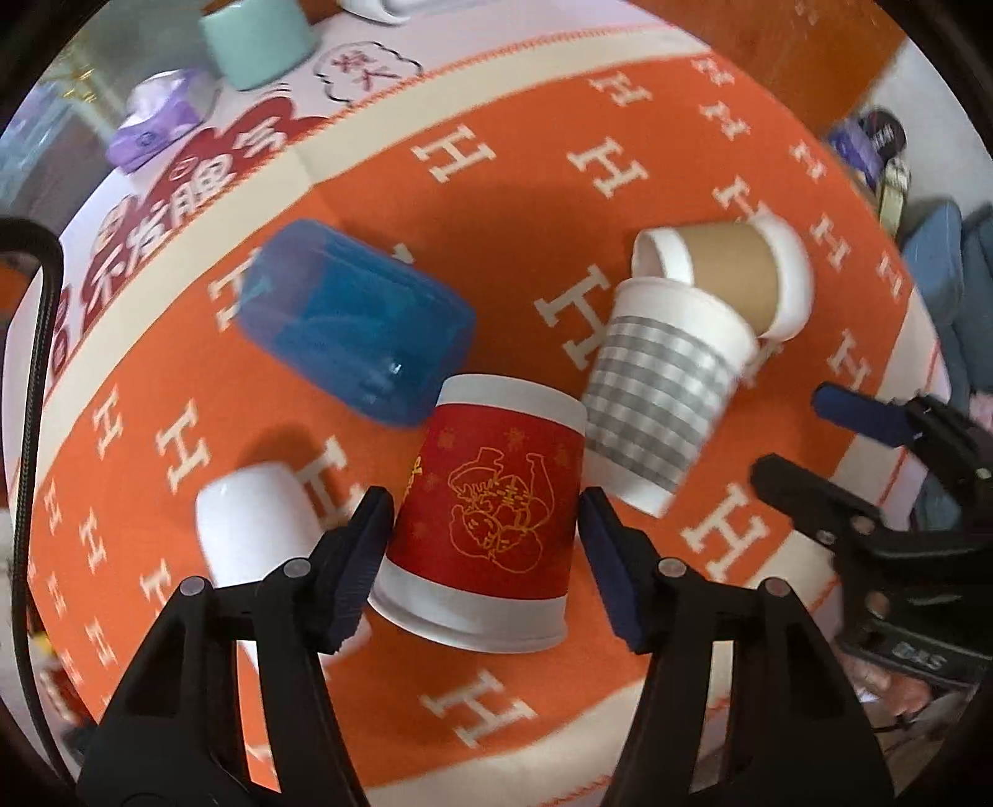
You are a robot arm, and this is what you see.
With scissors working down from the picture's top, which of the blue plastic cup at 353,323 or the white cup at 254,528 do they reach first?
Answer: the blue plastic cup
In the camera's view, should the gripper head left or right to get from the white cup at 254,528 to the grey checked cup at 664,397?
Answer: right
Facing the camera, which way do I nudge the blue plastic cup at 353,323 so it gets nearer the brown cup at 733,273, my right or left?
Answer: left
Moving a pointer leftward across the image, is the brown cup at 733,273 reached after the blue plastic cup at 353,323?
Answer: no
